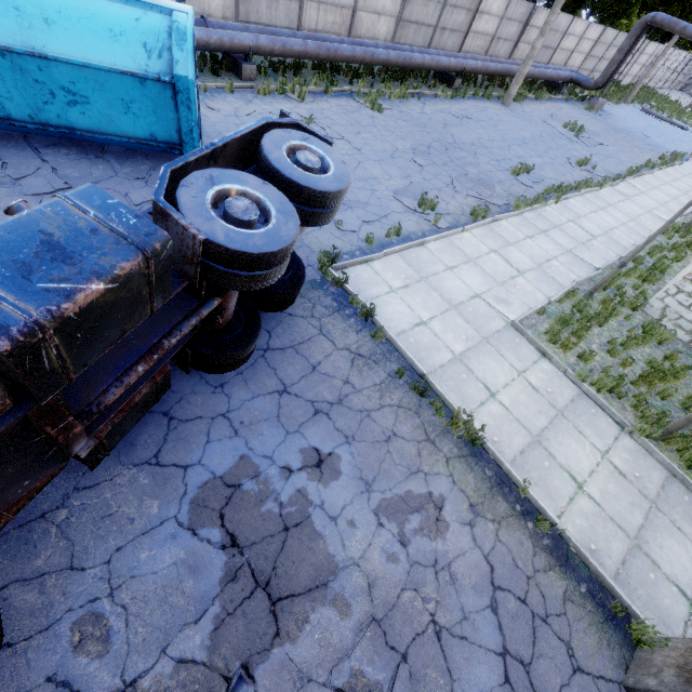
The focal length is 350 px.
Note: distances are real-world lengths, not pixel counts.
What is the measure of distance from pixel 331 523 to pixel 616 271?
8.92m

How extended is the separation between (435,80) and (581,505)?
22.2 m

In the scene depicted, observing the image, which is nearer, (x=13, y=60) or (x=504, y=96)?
(x=13, y=60)

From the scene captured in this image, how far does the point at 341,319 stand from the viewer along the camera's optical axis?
267 inches

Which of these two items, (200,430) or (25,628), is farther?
(200,430)

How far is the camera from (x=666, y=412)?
23.8 ft

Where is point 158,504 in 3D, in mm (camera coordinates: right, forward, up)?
(-2289, 4223, -1933)

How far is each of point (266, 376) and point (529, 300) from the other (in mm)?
6946

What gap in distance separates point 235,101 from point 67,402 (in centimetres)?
1198

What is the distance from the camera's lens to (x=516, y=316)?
8109 millimetres

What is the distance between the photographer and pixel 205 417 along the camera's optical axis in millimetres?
4992

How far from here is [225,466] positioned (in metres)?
4.67

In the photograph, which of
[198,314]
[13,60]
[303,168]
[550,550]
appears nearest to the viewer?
[198,314]

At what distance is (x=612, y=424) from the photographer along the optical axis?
692 cm

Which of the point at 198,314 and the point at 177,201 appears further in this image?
the point at 198,314

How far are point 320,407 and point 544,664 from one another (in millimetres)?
4268

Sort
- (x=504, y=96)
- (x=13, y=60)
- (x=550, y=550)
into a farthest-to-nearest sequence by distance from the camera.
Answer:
(x=504, y=96) → (x=13, y=60) → (x=550, y=550)

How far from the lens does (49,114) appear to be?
6871mm

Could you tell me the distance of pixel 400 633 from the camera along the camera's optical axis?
4.06 metres

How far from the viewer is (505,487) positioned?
552 centimetres

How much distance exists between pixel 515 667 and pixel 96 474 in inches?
219

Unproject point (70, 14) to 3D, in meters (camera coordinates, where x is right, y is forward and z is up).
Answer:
(-4.84, 6.08, 5.83)

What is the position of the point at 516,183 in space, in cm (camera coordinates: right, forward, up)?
(653, 1327, 624)
